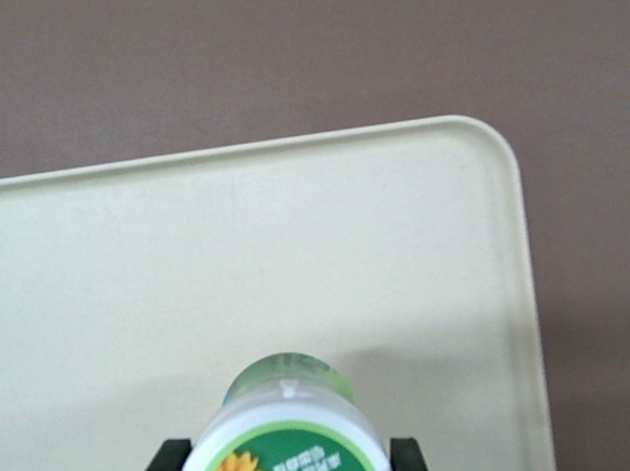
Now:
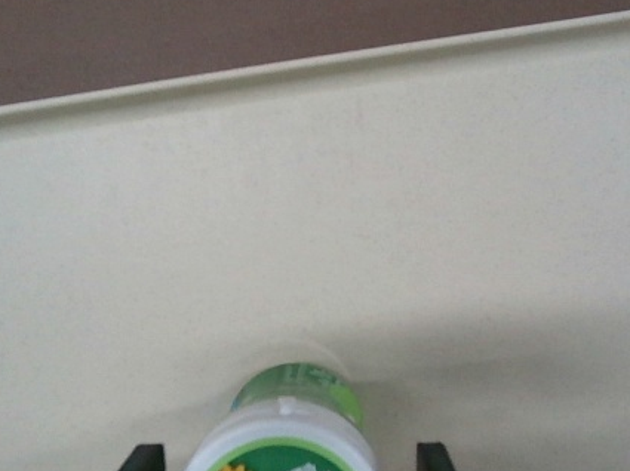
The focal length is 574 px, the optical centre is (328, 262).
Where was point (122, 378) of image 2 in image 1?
[61, 377]
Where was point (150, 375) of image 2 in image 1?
[81, 375]
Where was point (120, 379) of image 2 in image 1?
[60, 378]
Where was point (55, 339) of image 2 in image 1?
[13, 349]
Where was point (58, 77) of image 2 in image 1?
[15, 159]
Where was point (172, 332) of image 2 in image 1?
[97, 345]
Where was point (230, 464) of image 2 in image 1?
moved
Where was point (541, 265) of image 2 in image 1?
[364, 301]
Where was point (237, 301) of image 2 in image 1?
[144, 323]
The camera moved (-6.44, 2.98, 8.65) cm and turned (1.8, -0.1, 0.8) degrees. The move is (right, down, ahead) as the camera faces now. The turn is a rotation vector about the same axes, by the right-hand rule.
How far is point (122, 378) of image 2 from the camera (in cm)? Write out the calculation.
Same point in image 1: (61, 377)
Lens distortion: small
Corrected for the turn = (61, 377) rotated by (-1.8, 0.1, -0.8) degrees = (62, 400)
Shift in x = 62 - 122 = -60 px
Pixels from centre = 62 - 328 = -266 px
Depth = (focal length × move right - pixels from centre × move ahead) / shift = (574 × (-6.44) - (-266) × 8.65) / (-60) = (-3696.56 - (-2300.9)) / (-60) = -1395.66 / (-60) = 23.3 cm
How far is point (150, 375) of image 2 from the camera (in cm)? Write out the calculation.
Same point in image 1: (81, 375)
Lens distortion: small
Corrected for the turn = (81, 375) rotated by (-1.8, 0.1, -0.8) degrees = (82, 397)
Shift in x = 82 - 150 = -68 px
Pixels from centre = 82 - 328 = -246 px
Depth = (focal length × move right - pixels from centre × move ahead) / shift = (574 × (-6.44) - (-246) × 8.65) / (-68) = (-3696.56 - (-2127.9)) / (-68) = -1568.66 / (-68) = 23.1 cm
